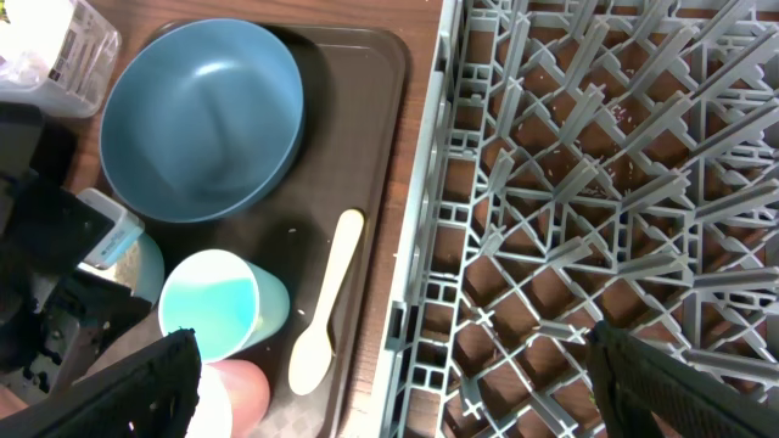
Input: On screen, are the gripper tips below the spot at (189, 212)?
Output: Yes.
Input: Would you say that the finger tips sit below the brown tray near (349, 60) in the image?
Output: Yes.
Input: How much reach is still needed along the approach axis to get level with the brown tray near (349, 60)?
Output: Approximately 35.9 cm.
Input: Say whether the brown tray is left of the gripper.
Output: Yes.
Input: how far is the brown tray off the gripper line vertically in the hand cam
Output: 5.0 cm up.
